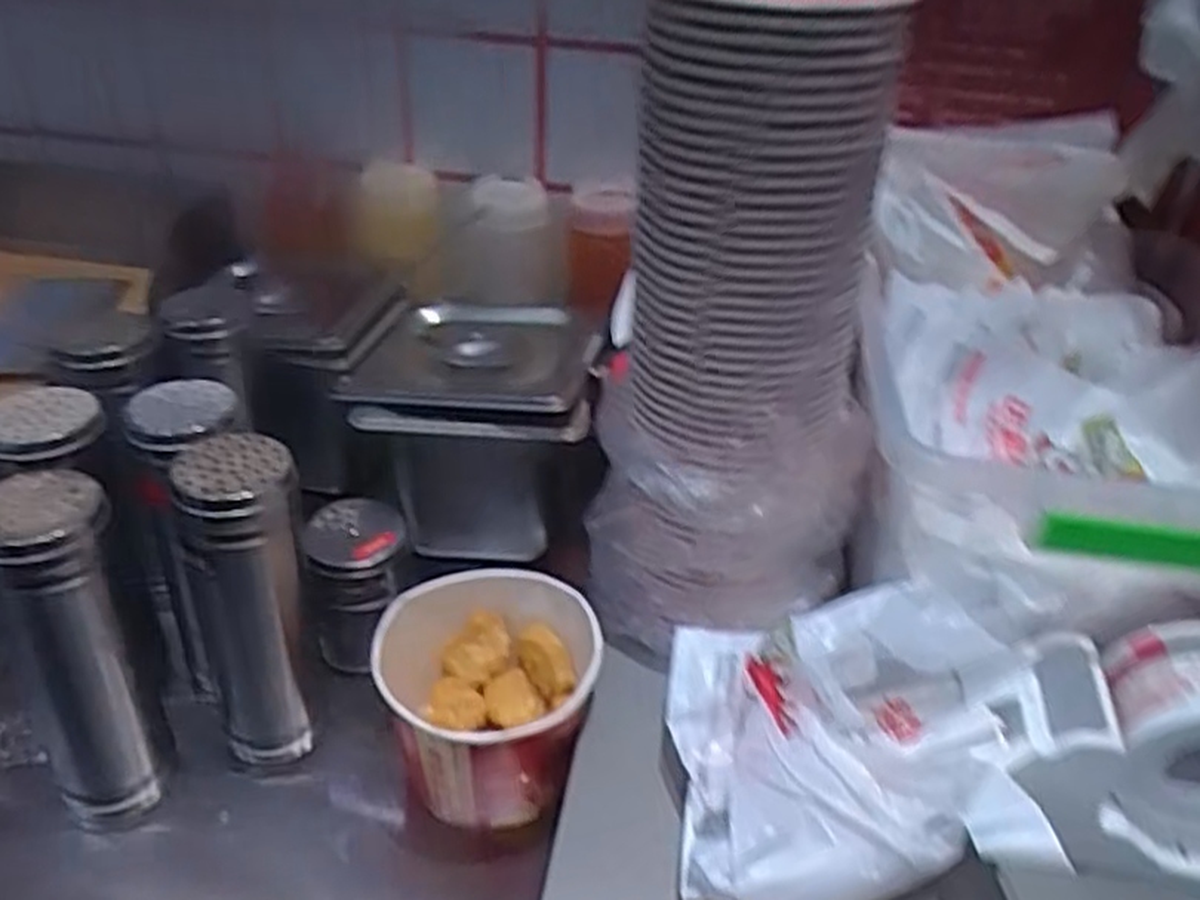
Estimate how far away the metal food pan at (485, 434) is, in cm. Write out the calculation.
Opposite edges: (333, 396), (593, 396)
Real size ~ 20.3 cm
Apparent size = 593 - 333 = 260 px
Focal length ~ 960 px
Depth = focal length * real size / apparent size = 960 * 20.3 / 260 = 75.0 cm
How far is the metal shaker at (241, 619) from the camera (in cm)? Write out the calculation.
Opposite edges: (228, 432), (252, 766)
Real size ~ 19.0 cm
Apparent size = sqrt((252 - 228)**2 + (766 - 432)**2) = 335 px
Depth = focal length * real size / apparent size = 960 * 19.0 / 335 = 54.4 cm
